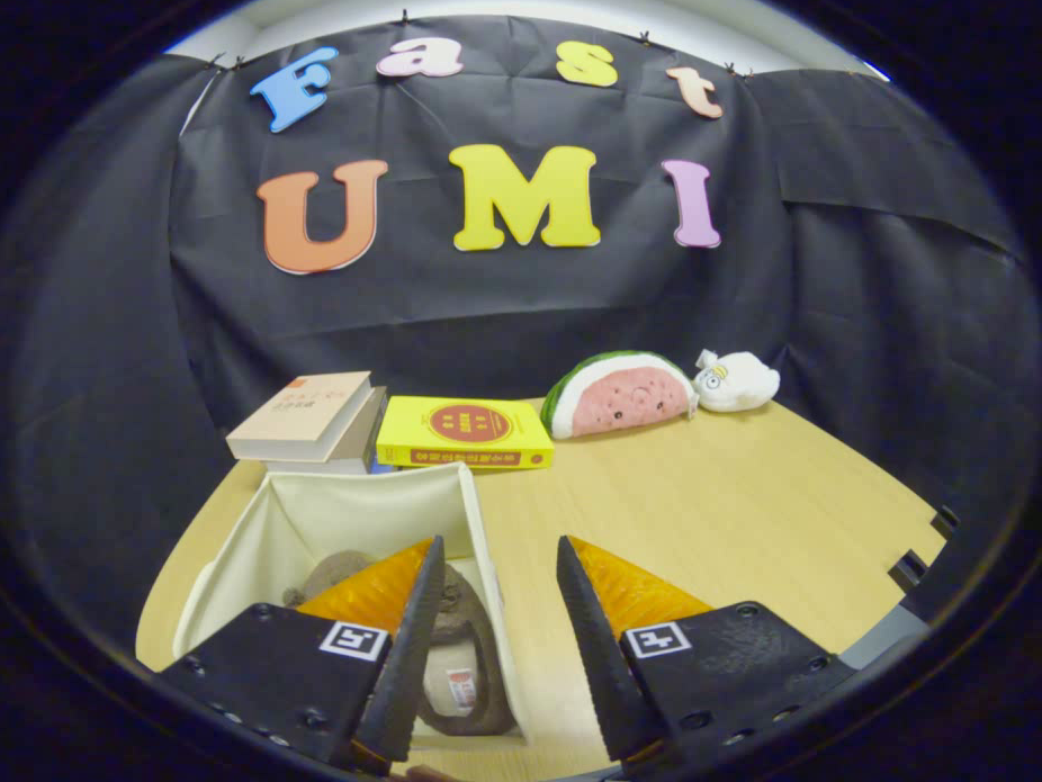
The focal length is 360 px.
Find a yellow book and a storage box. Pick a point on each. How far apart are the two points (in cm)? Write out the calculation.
Yellow book: pixel (484, 434), depth ~ 54.9 cm
Storage box: pixel (314, 515), depth ~ 27.8 cm
Offset across the image ~ 14.9 cm
Depth offset = 54.9 - 27.8 = 27.1 cm
Distance = sqrt(offset across the image**2 + depth offset**2) = sqrt(14.9**2 + 27.1**2) = 30.9 cm
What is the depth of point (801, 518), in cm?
35.1
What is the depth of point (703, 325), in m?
0.953
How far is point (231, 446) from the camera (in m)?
0.406
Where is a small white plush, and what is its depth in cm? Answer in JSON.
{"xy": [734, 380], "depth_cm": 65.4}
